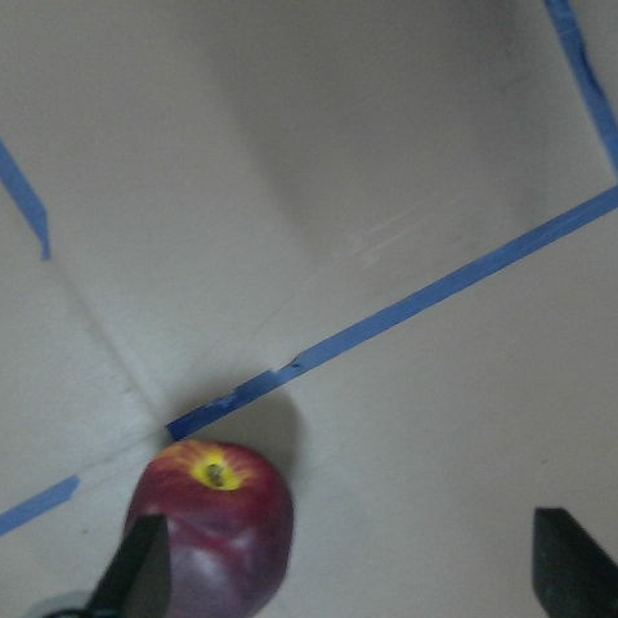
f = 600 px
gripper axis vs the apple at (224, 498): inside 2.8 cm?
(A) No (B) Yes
A
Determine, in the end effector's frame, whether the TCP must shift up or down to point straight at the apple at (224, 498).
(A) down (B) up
A
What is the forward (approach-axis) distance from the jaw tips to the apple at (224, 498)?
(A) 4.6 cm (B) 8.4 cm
B
